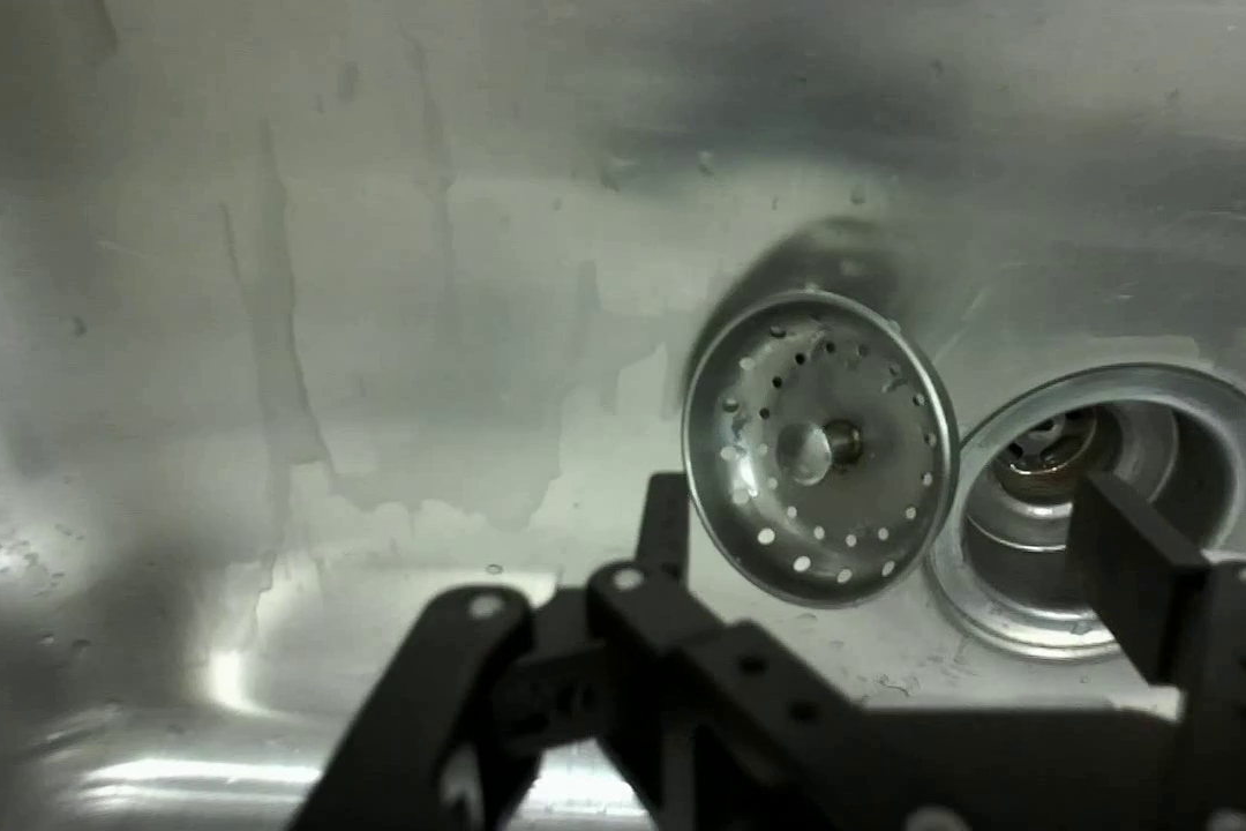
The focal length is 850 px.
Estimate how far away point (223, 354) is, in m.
0.24
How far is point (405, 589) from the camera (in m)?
0.28
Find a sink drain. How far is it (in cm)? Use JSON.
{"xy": [1157, 425], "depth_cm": 27.6}
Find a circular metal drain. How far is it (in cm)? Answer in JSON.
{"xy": [819, 423], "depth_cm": 23.4}
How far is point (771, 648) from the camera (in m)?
0.10
